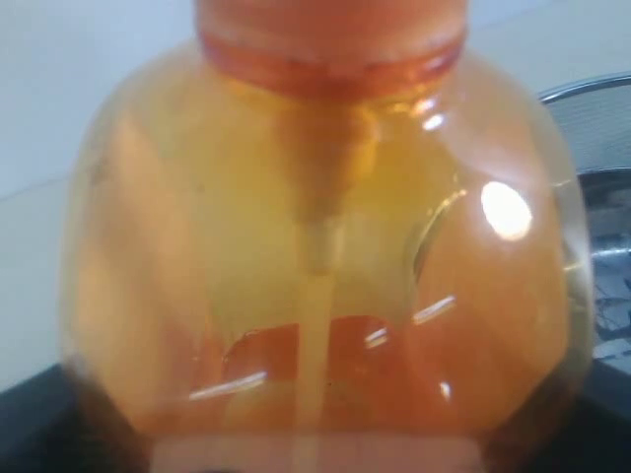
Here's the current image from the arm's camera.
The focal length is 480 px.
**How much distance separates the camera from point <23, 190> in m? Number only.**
0.468

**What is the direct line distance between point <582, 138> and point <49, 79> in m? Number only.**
0.395

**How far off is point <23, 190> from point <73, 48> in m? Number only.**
0.159

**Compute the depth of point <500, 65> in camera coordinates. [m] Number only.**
0.414

